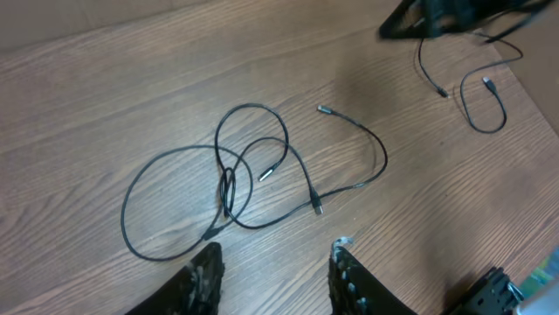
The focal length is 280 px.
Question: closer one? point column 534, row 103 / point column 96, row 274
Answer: point column 96, row 274

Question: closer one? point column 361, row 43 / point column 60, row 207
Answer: point column 60, row 207

